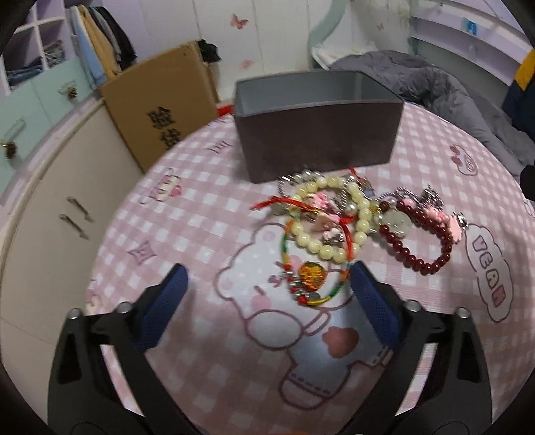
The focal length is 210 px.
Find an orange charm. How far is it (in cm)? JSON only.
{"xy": [309, 276], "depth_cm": 11.9}
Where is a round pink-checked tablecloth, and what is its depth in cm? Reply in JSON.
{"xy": [207, 234], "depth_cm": 15.7}
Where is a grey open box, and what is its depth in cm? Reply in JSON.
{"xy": [317, 123], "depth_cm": 14.3}
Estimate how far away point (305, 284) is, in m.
0.12
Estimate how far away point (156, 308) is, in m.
0.07
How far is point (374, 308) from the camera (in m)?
0.08
